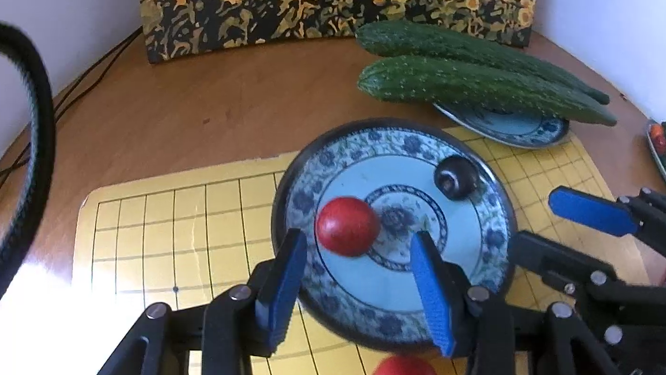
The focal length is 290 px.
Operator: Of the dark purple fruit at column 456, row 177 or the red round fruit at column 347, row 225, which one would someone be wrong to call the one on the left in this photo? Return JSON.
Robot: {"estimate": "the dark purple fruit"}
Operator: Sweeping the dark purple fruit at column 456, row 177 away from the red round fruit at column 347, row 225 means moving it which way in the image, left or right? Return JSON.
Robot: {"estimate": "right"}
